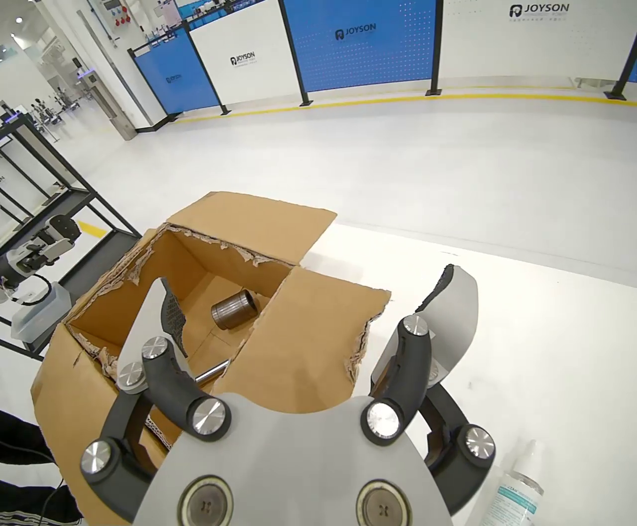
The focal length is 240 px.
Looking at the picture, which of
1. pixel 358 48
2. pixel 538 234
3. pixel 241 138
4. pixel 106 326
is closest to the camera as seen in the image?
pixel 106 326

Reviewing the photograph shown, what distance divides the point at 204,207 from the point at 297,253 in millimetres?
239

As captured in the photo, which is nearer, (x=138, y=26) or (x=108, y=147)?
(x=138, y=26)

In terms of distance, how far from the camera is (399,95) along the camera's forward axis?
7.775ft

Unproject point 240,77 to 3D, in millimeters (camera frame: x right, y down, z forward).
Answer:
(-800, -2275, 2963)

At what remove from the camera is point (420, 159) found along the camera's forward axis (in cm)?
164.4

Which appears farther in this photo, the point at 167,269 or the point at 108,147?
the point at 108,147

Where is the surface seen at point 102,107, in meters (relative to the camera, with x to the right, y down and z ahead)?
(-3.048, -2.281, 3.485)

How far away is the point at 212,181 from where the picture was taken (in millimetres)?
2245

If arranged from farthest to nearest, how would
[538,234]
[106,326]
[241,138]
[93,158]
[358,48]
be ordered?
1. [93,158]
2. [241,138]
3. [358,48]
4. [538,234]
5. [106,326]

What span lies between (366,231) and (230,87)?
11.805 feet

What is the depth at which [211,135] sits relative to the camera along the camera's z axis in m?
3.027

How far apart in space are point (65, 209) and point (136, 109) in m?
3.491

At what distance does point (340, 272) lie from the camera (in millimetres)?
473

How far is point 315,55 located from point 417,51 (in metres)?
1.029

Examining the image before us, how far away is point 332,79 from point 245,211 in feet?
9.445

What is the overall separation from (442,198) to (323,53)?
83.96 inches

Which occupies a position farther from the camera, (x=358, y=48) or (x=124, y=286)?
(x=358, y=48)

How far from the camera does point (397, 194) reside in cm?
149.1

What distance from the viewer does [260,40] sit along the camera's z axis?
8.279ft

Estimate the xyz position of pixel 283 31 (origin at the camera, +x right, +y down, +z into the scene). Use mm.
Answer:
(-199, -2340, 2359)

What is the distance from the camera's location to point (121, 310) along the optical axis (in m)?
0.417

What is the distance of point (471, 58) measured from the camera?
6.219 feet
